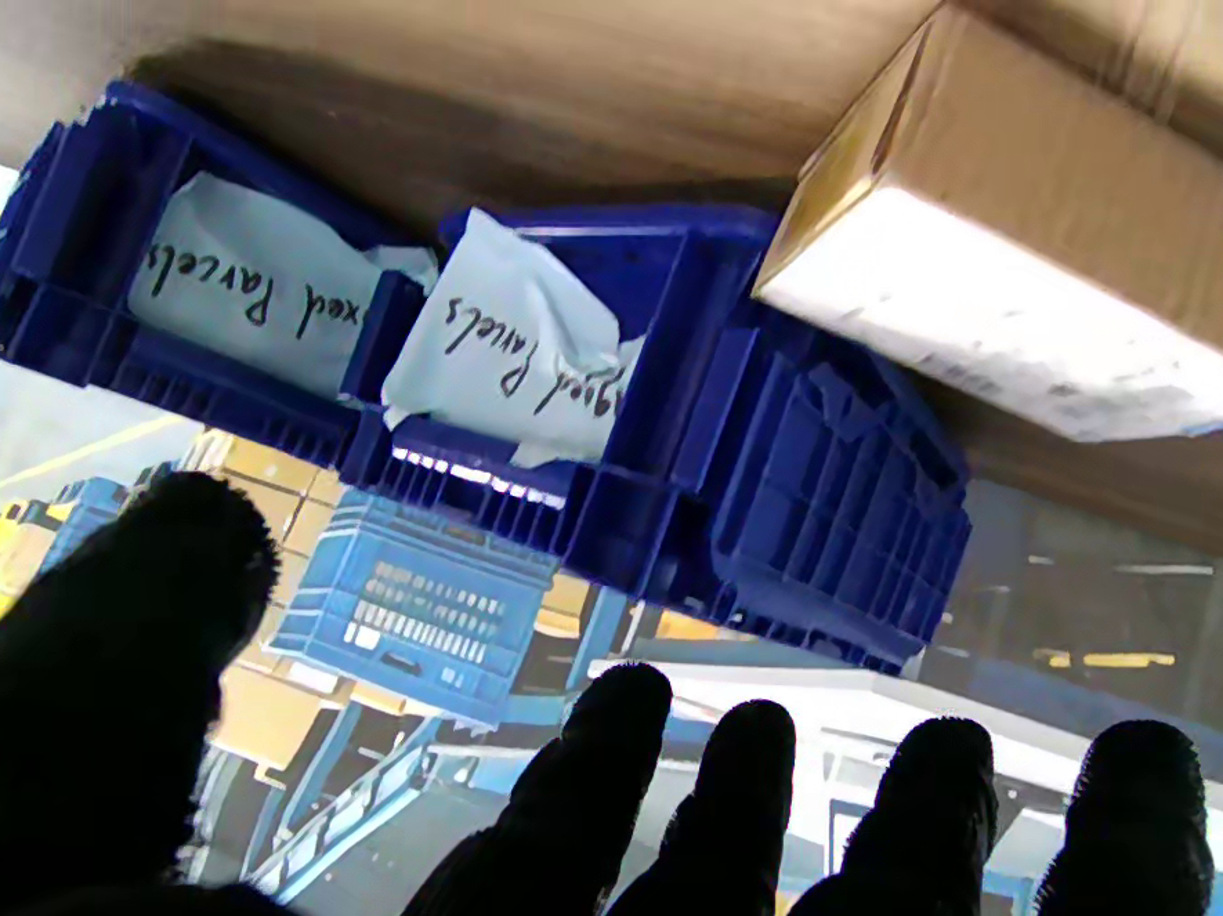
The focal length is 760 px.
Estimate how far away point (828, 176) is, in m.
0.194
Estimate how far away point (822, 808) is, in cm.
51.2
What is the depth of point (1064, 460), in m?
0.410
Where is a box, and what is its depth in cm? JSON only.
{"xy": [1062, 275], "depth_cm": 16.4}
